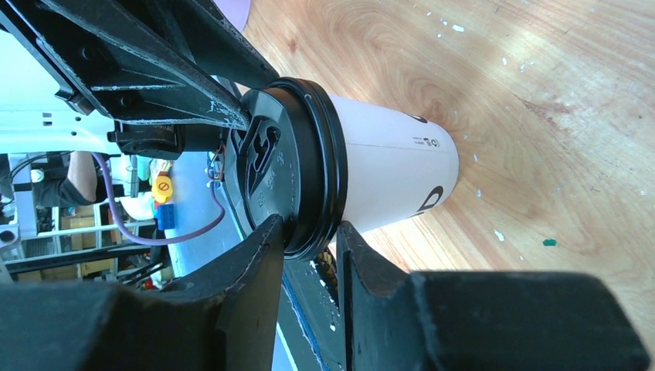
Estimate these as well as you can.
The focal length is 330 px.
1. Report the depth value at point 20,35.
Around 14 cm.
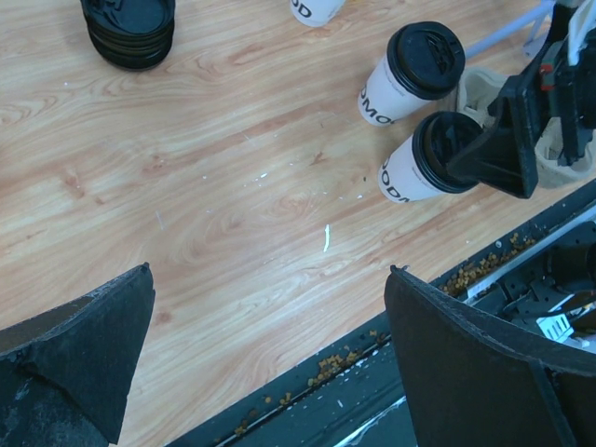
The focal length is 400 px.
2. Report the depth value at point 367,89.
Around 51 cm.
